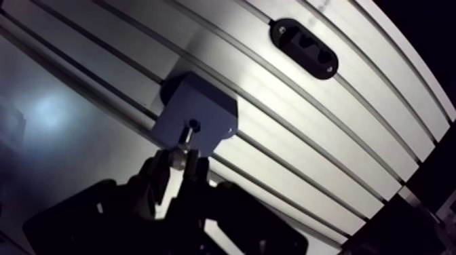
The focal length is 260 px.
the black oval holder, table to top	1.5 in
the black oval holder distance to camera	11.9 in
